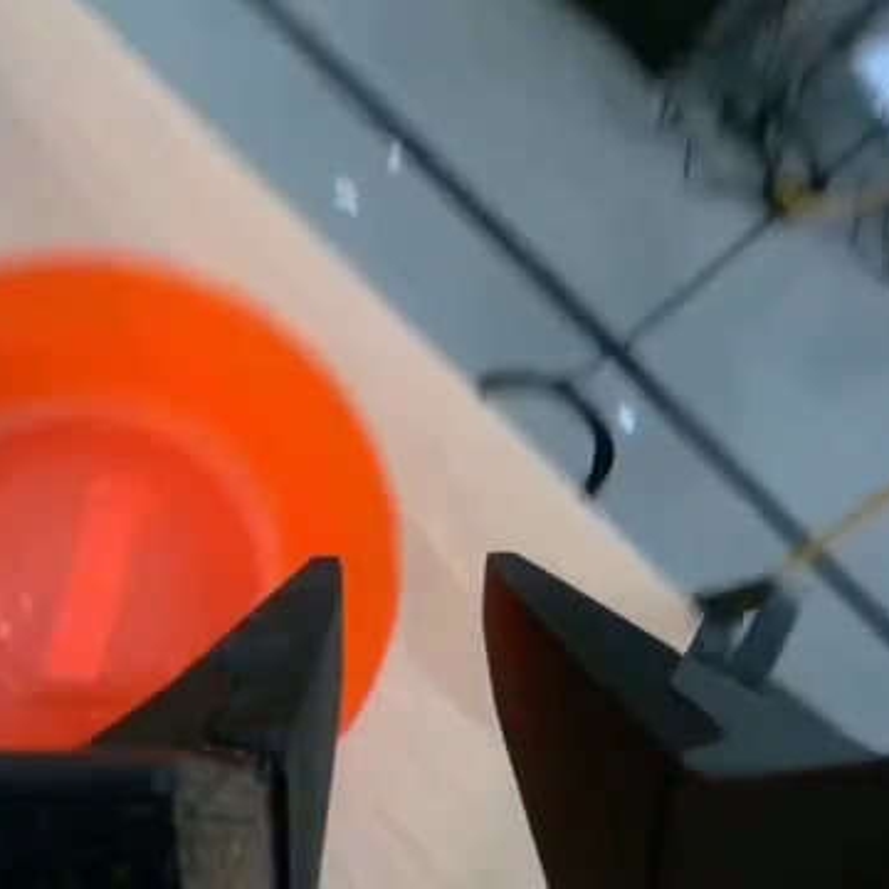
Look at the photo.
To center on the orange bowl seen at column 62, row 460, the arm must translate left.
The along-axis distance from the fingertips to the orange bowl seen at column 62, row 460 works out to 8.5 centimetres.
